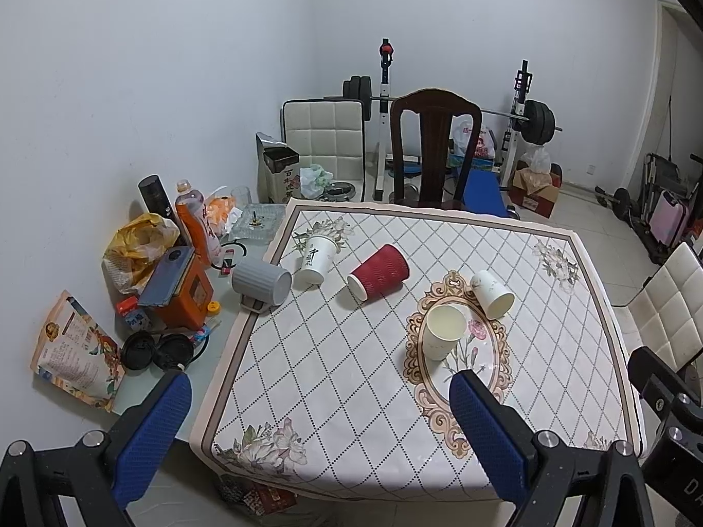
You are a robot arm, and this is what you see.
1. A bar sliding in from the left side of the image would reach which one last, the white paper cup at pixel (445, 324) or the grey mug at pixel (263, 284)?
the white paper cup
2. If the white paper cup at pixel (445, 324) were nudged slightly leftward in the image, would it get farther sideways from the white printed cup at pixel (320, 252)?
no
